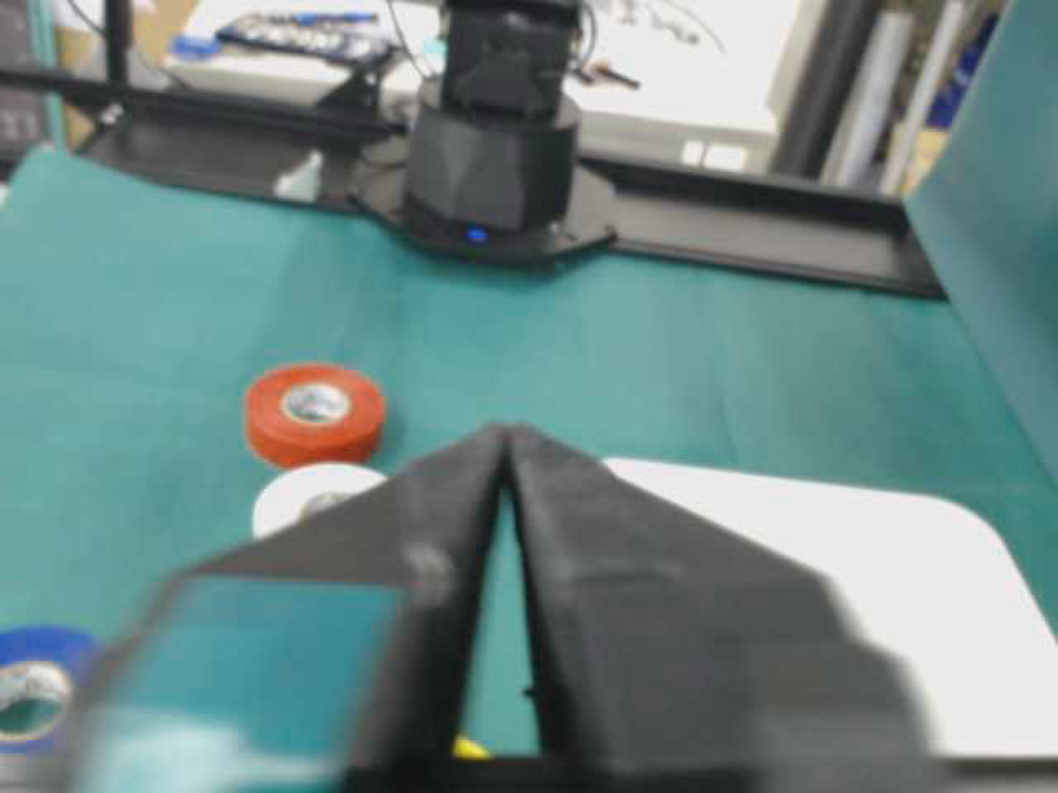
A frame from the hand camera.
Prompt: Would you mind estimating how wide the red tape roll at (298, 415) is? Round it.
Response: around 7 centimetres

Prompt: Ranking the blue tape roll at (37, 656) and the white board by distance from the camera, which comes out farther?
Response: the white board

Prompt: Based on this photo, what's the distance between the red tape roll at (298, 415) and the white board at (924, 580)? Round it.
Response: around 32 centimetres

